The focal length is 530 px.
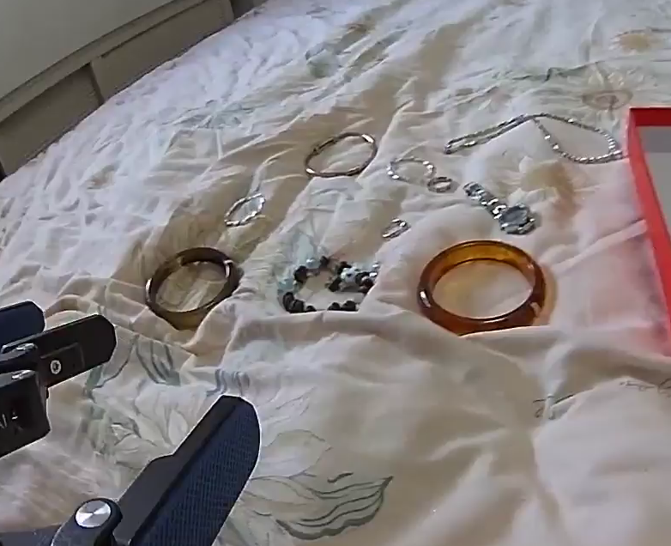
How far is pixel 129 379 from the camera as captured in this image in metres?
0.326

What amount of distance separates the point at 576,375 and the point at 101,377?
0.293 m

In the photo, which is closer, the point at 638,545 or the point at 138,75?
the point at 638,545

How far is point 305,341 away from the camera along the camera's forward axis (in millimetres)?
315

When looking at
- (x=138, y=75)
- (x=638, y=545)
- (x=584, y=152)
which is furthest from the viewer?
(x=138, y=75)

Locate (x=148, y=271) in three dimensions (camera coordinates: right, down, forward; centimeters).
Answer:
(-15.6, 0.0, 41.9)

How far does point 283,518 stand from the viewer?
0.703 ft

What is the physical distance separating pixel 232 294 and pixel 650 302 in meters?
0.282

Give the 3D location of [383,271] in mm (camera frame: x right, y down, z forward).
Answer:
(31, -1, 341)

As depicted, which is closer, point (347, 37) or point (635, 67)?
point (635, 67)

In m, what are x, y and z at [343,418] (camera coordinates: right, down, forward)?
(0.002, 0.068, 0.246)

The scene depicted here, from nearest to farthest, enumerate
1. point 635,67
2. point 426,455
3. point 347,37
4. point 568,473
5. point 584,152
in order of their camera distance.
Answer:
point 568,473, point 426,455, point 584,152, point 635,67, point 347,37

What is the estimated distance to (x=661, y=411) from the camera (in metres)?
0.204

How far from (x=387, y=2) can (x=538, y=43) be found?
523mm

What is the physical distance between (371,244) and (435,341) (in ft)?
0.400

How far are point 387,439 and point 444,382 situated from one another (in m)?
0.046

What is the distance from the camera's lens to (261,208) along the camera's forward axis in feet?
1.516

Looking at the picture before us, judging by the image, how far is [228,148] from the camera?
22.22 inches

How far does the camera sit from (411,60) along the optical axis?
60.5 cm

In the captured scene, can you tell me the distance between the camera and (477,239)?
0.346 metres

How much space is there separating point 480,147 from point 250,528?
37.0 centimetres

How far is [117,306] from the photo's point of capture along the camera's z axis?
37.3cm

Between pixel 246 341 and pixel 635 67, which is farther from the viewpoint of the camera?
pixel 635 67
